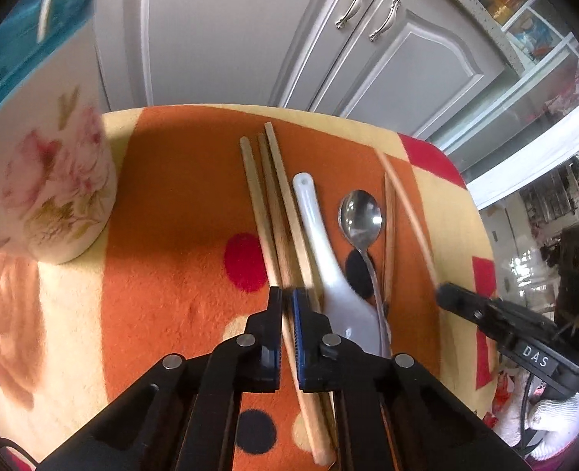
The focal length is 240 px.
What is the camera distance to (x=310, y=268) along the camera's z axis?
0.476 feet

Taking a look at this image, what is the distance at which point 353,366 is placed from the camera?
66mm

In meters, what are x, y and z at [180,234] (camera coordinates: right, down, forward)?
(-0.065, -0.001, 0.130)

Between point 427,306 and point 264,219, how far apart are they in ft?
0.503

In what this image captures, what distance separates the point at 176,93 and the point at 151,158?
0.337 meters

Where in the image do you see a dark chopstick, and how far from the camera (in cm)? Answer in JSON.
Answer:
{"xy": [389, 234], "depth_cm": 17.9}

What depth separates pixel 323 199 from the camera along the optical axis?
6.68 inches

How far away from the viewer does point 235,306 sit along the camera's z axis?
5.00 inches

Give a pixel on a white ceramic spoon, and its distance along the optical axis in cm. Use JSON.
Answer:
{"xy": [319, 241], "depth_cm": 15.1}

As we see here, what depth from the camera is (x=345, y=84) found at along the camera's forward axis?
425 millimetres

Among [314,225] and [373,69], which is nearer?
[314,225]

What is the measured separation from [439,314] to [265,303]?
15.9cm

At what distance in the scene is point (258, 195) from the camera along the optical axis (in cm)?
15.0

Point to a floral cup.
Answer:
[55,180]

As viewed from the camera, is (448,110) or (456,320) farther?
(448,110)

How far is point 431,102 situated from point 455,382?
634 millimetres

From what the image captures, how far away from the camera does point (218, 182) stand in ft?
0.485

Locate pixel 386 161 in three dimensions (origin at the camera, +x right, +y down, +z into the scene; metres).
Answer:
(0.095, -0.072, 0.209)

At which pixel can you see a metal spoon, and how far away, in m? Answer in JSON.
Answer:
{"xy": [360, 218], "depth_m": 0.159}

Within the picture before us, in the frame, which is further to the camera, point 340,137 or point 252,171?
point 340,137

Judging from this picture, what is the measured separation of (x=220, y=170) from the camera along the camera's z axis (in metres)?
0.151
